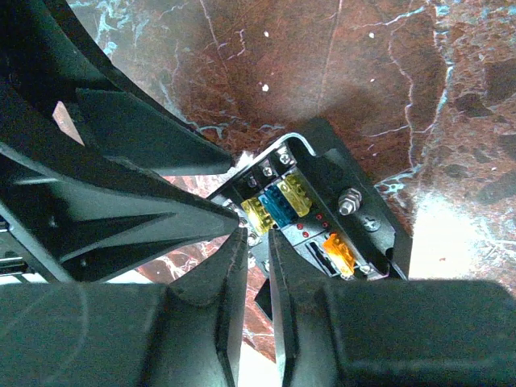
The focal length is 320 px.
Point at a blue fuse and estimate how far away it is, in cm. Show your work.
Pixel: (276, 205)
Edges: (266, 190), (290, 223)
Span in the image = √((290 - 266)² + (223 - 190)²) = 41 px
Real span ≈ 2.0 cm
Distance = focal length · real span / span in the image = 320 · 2.0 / 41 = 15.6 cm
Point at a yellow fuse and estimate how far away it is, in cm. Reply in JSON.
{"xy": [258, 214], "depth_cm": 15.6}
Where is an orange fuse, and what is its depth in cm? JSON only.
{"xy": [339, 251], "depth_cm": 14.3}
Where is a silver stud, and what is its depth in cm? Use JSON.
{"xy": [350, 200], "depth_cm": 14.3}
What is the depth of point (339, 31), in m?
0.134
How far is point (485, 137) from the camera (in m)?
0.125
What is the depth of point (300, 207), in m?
0.147
